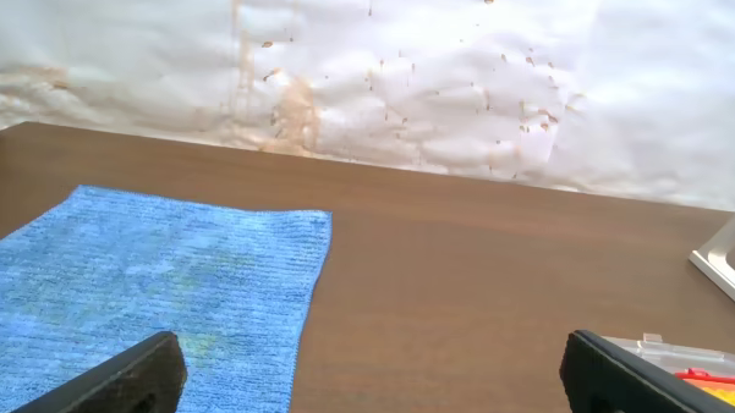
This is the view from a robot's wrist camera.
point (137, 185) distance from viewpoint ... 489 mm
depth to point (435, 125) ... 600 mm
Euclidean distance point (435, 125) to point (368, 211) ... 193 mm
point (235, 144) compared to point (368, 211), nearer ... point (368, 211)
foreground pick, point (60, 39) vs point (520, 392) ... point (520, 392)
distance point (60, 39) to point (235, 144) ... 283 mm
